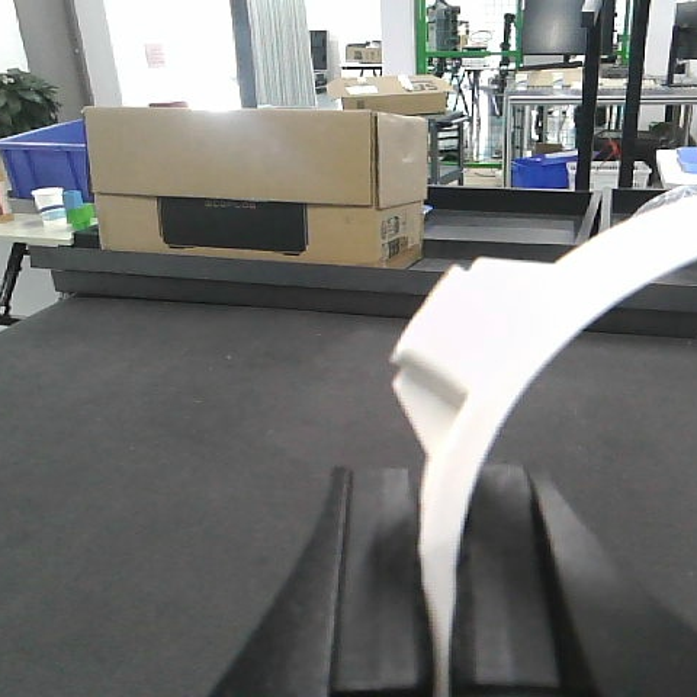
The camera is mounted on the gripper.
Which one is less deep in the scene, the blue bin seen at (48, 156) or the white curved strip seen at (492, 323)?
white curved strip
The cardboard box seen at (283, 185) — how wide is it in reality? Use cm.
21.4
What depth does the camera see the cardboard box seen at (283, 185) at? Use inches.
40.2
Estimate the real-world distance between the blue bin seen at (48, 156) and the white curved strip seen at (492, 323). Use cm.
187.9
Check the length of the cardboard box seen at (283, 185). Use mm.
503
